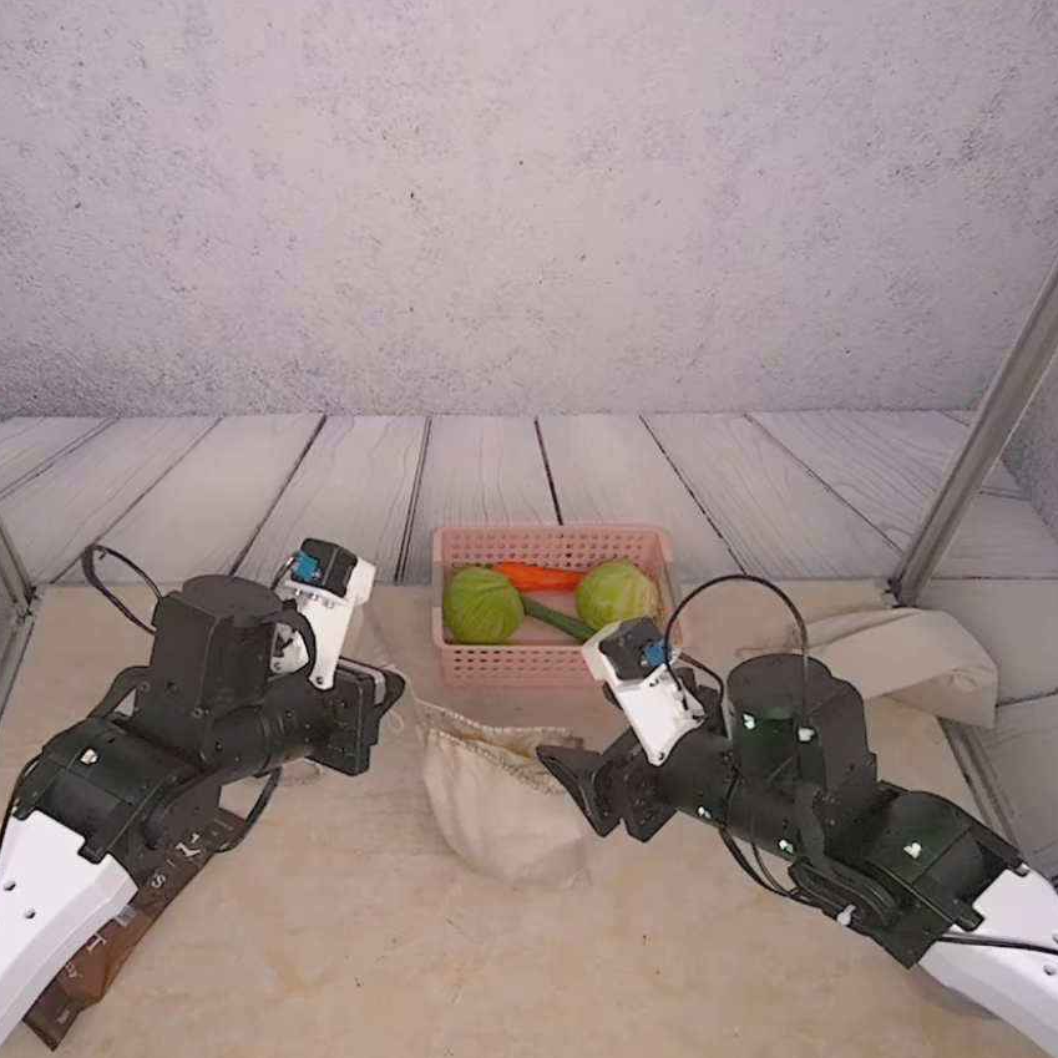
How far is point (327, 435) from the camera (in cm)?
110.3
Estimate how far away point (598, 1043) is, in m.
0.86
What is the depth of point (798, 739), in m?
0.51
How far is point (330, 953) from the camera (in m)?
0.92
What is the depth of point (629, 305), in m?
0.98
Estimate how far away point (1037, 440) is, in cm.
101.7
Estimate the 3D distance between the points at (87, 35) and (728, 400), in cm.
72.7
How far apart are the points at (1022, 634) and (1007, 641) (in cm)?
1.6
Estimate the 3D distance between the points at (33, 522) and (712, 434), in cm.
83.8
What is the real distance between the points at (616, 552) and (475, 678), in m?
0.27
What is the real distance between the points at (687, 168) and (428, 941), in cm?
77.8
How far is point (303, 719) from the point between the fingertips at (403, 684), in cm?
12.6
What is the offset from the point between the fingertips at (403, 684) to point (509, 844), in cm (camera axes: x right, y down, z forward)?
9.1, 14.3, 12.0
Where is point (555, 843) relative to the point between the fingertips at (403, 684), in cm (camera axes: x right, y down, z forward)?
13.1, 14.1, 11.7
